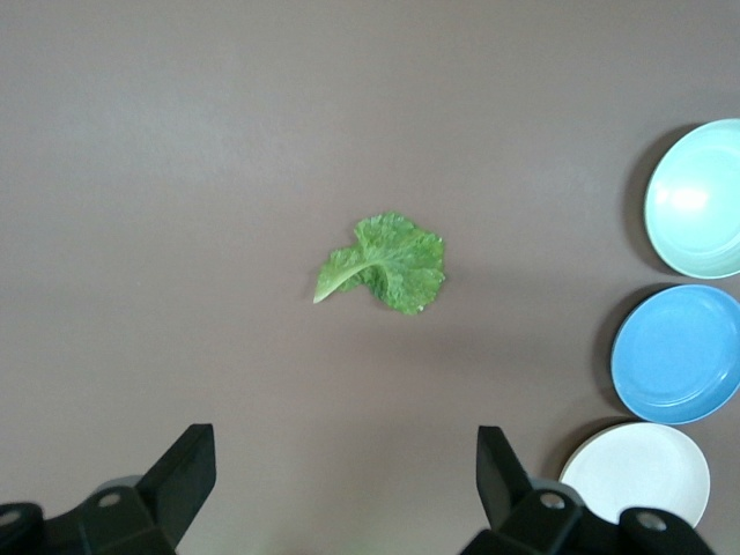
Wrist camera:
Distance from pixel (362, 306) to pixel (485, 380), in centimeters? 19.8
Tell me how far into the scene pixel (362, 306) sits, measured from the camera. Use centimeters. 58.1
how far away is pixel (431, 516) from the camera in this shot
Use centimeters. 64.4
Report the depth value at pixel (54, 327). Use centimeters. 55.5
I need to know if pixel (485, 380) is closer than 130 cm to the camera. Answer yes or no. Yes
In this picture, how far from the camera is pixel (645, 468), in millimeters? 648
